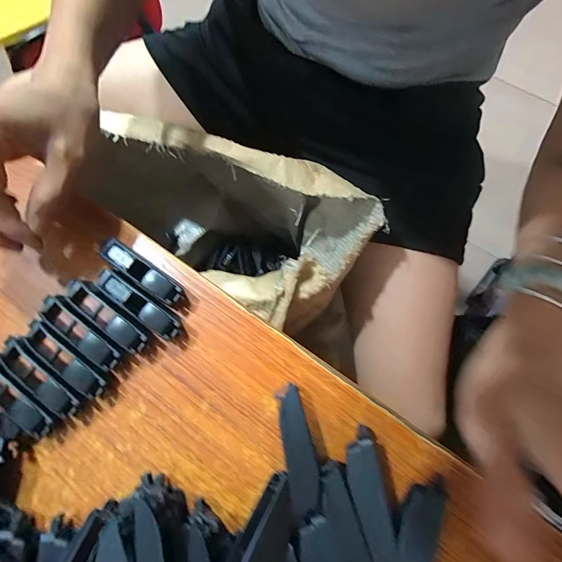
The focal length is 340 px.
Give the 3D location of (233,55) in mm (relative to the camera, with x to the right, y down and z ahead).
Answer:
(-55, -261, 389)

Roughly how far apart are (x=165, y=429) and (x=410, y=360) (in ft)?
0.79

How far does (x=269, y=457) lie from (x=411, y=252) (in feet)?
0.79

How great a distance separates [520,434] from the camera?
0.14 meters

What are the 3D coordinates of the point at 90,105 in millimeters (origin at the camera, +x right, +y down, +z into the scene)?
(-127, -117, 223)

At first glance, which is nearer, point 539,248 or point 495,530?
point 495,530

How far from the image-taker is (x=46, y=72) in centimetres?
21.6

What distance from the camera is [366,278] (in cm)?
36.5

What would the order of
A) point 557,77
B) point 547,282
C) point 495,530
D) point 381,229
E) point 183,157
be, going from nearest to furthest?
point 495,530, point 547,282, point 381,229, point 183,157, point 557,77

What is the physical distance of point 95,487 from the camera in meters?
0.21

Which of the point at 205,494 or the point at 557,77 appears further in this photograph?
the point at 557,77

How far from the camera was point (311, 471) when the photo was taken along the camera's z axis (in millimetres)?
188

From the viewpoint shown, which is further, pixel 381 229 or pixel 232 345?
pixel 381 229

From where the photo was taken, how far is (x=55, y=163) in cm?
20.4

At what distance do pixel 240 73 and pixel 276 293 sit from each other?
27.9 centimetres

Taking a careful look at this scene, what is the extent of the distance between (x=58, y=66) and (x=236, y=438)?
270mm

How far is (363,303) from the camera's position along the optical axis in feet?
1.19

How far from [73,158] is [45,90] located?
42mm

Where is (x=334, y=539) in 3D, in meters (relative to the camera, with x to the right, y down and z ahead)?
(0.029, 0.139, 0.180)

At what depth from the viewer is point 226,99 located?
413 millimetres

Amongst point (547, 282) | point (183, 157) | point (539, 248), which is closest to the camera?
point (547, 282)

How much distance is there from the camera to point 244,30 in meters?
0.37

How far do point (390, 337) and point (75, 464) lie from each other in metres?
0.28
